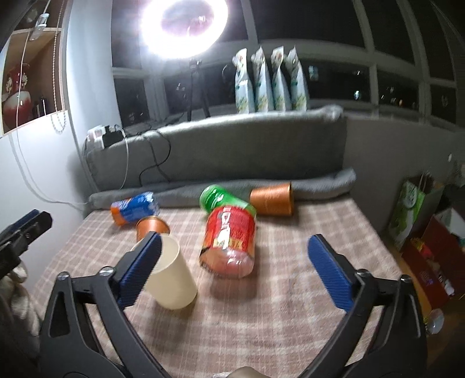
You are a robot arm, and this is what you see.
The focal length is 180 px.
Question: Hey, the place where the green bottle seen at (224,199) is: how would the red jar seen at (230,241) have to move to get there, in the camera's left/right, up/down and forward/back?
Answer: Left: 0.014 m, up: 0.045 m, forward: 0.132 m.

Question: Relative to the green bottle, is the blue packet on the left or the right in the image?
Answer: Left.

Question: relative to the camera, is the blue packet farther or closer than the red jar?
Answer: Farther.

